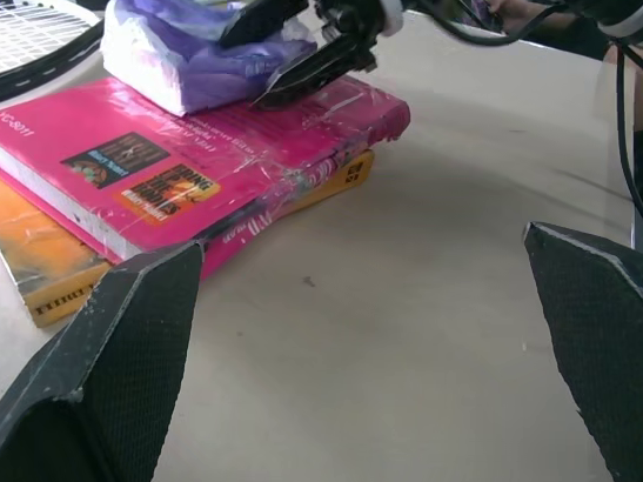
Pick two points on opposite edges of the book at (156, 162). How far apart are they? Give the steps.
Actual span ≈ 25.0 cm
Edges: (13, 188), (408, 117)
Apparent span = sqrt((408 - 13)^2 + (188 - 117)^2) = 401 px
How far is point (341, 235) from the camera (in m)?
0.284
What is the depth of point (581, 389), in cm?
7.9
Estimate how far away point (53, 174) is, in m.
0.228
